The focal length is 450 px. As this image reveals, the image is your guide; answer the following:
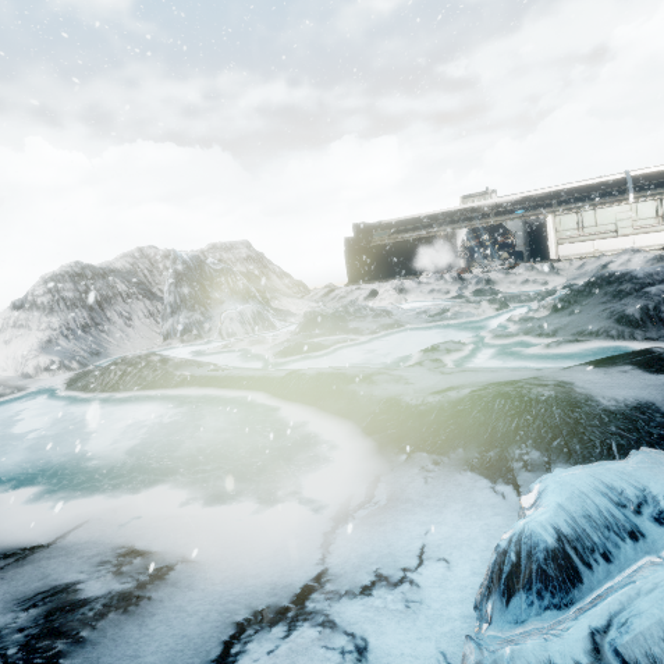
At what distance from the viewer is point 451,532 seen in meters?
4.90

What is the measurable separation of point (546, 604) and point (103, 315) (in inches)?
957

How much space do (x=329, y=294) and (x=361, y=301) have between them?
148 inches

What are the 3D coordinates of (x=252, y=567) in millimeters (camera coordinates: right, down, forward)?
(-857, 2456, 4772)

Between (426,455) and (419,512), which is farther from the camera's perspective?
(426,455)

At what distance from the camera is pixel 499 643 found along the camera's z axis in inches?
131

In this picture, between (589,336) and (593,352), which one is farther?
(589,336)

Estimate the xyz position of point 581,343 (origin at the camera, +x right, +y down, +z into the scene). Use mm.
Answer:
(6290, 242, 12144)

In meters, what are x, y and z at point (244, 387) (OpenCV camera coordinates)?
(-2.37, 1.46, 11.75)

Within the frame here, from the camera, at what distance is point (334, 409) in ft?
29.9

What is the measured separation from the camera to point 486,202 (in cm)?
3235

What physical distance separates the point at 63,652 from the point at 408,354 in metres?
11.9

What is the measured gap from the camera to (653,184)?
29.9m

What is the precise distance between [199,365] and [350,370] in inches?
237

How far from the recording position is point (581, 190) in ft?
95.2

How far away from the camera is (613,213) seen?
26.5 meters

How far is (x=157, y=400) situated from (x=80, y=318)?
12741 millimetres

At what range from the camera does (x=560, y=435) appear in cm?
600

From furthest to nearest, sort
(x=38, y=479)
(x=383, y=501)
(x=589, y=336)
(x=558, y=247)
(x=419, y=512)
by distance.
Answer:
(x=558, y=247) > (x=589, y=336) > (x=38, y=479) > (x=383, y=501) > (x=419, y=512)

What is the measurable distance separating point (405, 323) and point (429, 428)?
11.7 metres

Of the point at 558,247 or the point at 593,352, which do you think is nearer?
the point at 593,352

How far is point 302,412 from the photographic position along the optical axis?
9496 millimetres

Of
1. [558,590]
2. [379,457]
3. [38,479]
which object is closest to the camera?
[558,590]
